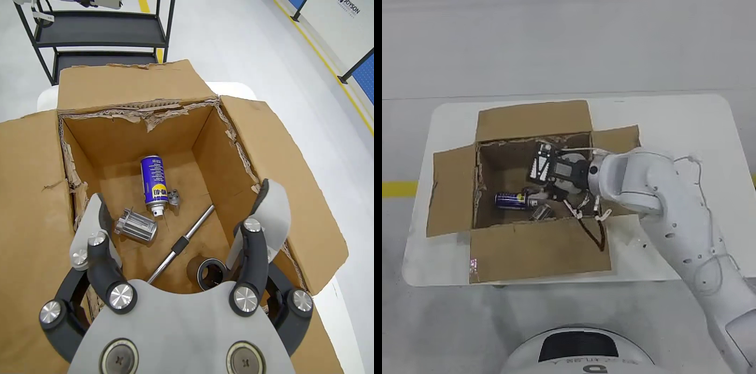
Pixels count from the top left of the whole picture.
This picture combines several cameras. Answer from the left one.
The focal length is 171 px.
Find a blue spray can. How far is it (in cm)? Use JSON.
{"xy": [154, 182], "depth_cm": 32.3}
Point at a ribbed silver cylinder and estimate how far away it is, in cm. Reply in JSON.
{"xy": [136, 227], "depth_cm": 28.3}
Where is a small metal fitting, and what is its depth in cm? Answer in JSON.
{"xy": [175, 198], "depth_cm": 34.3}
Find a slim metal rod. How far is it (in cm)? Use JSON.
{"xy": [185, 241], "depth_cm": 31.8}
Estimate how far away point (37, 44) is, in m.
0.819
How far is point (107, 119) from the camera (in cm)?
24.8
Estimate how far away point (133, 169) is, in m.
0.367
